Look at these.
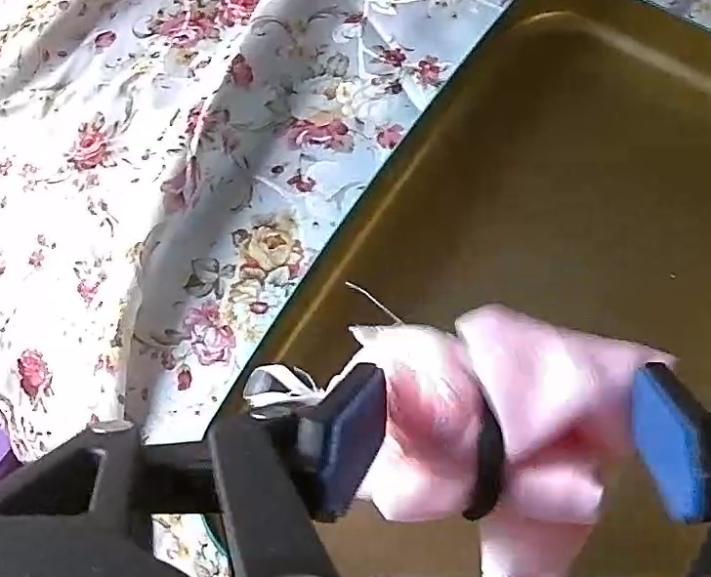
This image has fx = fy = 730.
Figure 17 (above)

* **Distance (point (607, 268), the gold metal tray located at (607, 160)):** 5 cm.
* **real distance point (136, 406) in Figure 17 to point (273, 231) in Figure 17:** 9 cm.
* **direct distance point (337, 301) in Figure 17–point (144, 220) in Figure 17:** 9 cm.
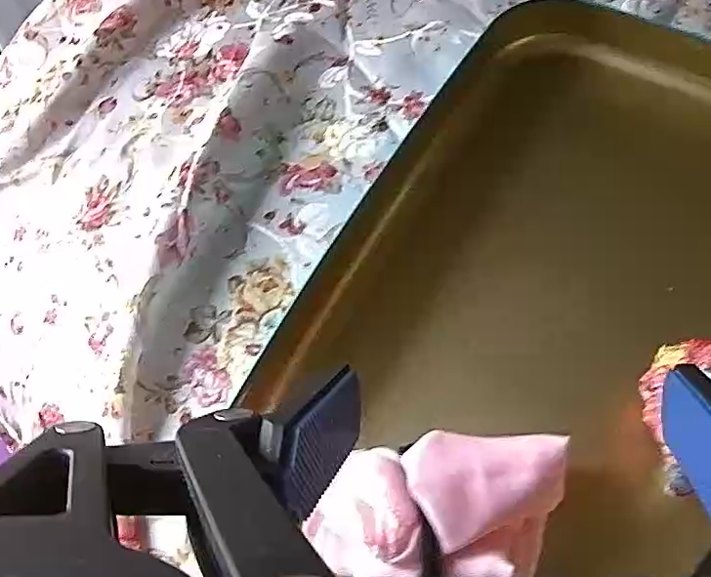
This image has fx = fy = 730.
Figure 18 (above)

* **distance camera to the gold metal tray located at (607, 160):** 31 cm.
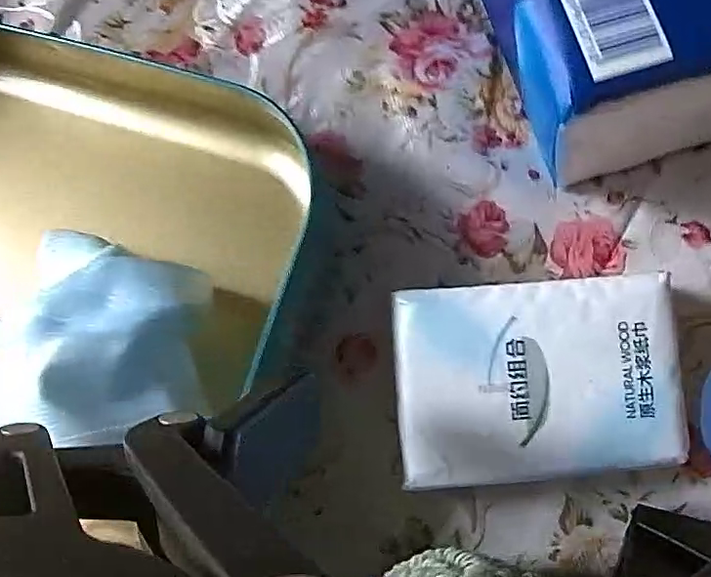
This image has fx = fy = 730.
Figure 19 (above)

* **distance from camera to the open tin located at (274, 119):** 20 cm.
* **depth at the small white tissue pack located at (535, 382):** 18 cm.
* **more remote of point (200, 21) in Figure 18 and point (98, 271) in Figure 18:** Point (200, 21) in Figure 18.
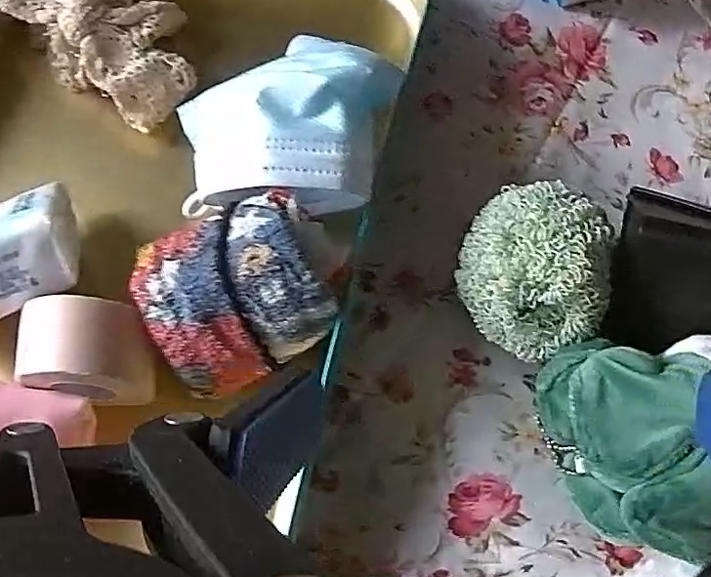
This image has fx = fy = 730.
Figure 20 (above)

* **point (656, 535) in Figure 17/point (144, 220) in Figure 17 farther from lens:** Point (144, 220) in Figure 17.
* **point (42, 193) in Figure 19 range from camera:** 23 cm.
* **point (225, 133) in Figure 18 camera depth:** 33 cm.
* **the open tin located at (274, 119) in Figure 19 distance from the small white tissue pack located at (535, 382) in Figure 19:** 10 cm.
